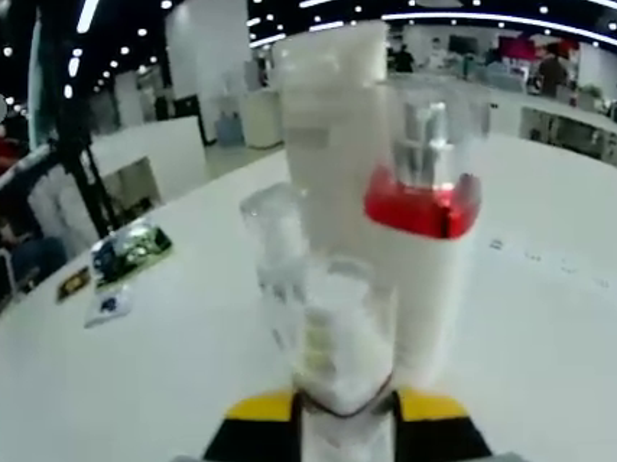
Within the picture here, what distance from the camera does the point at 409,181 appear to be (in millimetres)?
93

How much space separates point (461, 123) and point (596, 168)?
707 mm

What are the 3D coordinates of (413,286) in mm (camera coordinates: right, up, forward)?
(36, -19, 97)

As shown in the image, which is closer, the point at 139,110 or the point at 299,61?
the point at 299,61

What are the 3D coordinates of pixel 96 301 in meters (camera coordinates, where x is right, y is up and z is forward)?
(-0.249, -0.073, 0.280)

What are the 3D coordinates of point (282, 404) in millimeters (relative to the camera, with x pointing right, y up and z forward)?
(-11, -60, 92)

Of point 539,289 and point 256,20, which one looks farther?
point 256,20

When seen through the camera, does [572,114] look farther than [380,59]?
Yes

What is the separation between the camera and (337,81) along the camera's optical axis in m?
0.101

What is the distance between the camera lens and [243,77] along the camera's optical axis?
11.196 feet

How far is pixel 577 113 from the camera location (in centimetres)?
147.8

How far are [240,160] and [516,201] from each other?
3.228 m

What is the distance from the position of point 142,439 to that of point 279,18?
6.063 metres

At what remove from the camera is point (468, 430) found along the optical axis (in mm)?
64

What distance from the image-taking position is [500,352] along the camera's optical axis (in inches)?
6.34

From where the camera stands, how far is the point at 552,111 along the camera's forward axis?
1391 mm

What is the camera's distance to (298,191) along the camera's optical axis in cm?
12.7

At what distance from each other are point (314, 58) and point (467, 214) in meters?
0.081

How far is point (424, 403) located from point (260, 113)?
367.8cm

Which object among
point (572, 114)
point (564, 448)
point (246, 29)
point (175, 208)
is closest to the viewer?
point (564, 448)

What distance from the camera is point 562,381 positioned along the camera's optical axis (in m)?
0.125

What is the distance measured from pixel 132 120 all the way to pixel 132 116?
0.249 ft

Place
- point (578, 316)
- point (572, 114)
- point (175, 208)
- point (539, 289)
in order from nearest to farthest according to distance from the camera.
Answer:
point (578, 316), point (539, 289), point (175, 208), point (572, 114)
